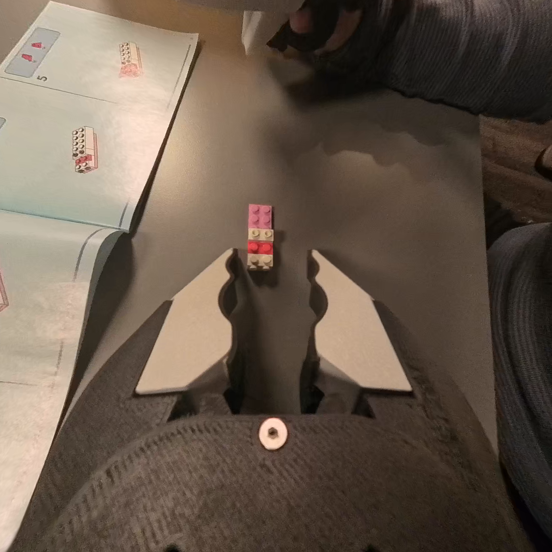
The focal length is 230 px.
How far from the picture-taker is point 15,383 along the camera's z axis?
0.114 m

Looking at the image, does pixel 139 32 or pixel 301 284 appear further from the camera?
pixel 139 32

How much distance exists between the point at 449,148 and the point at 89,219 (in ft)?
0.985

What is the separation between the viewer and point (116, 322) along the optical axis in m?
0.131

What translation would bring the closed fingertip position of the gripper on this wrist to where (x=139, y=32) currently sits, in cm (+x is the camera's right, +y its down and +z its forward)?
(-11.8, -19.6, 4.9)

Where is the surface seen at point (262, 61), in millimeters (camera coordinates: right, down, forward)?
(-13, -198, 214)

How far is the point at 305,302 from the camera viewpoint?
0.152 meters

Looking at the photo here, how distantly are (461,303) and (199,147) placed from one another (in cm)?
22.7

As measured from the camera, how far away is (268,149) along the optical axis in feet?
0.607

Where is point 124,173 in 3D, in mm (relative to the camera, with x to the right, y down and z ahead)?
(-103, -70, 158)

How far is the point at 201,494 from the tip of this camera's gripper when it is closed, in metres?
0.124

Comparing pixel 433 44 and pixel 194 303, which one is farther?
pixel 433 44

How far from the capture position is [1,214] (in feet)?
0.417

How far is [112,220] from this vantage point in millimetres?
146

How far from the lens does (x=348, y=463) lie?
4.6cm

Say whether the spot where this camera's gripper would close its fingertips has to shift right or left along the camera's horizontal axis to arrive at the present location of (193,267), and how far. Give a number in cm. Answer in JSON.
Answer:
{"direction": "left", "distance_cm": 5.3}

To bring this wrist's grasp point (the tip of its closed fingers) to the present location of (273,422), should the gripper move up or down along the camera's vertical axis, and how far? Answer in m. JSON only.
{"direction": "down", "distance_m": 0.048}

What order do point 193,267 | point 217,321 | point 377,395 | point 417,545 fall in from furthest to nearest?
point 193,267 > point 217,321 > point 377,395 > point 417,545

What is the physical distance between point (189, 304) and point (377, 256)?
0.137 meters

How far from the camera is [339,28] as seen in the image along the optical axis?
0.579 ft

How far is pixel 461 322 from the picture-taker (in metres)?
0.164

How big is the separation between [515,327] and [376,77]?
0.256m

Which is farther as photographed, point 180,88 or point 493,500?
point 180,88

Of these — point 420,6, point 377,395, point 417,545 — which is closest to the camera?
point 417,545

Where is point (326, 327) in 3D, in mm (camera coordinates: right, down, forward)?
(18, 18, 81)

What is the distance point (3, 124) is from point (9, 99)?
0.023 m

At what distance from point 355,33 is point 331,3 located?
0.259 feet
